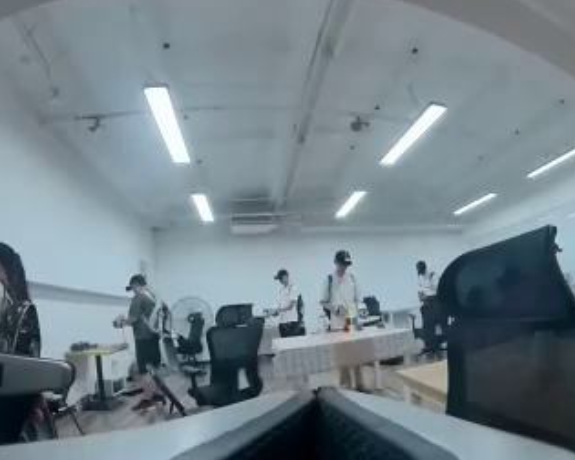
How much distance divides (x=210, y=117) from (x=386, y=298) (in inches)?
199.28

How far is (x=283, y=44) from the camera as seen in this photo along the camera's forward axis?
96.18 inches

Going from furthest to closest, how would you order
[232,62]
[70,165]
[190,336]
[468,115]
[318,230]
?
[318,230] → [190,336] → [468,115] → [70,165] → [232,62]

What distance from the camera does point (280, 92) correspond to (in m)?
3.059

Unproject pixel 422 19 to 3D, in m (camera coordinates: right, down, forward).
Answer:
(1.317, -2.207, 2.266)

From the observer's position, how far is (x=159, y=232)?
19.361 feet

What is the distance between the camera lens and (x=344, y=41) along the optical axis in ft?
7.741

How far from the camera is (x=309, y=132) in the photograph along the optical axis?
3.896 meters

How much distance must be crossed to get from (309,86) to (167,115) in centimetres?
155.7

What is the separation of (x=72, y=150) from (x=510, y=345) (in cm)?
444.9

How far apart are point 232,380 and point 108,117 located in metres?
2.995

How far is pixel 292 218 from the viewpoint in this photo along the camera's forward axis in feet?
19.366

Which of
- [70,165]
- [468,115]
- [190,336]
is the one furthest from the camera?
[190,336]

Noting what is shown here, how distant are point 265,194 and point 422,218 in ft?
12.621

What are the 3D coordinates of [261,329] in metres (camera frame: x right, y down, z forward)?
(-0.225, 0.833, 2.223)

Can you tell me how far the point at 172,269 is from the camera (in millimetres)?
5722

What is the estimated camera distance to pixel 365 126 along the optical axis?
2.784 m

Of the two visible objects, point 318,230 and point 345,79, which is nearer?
point 345,79

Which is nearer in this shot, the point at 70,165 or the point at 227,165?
the point at 70,165

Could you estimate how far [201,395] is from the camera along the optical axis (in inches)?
74.83

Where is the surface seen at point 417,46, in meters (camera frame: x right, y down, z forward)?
(1.404, -2.112, 2.617)

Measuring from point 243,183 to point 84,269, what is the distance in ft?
9.699

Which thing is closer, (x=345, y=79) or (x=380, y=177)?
(x=345, y=79)
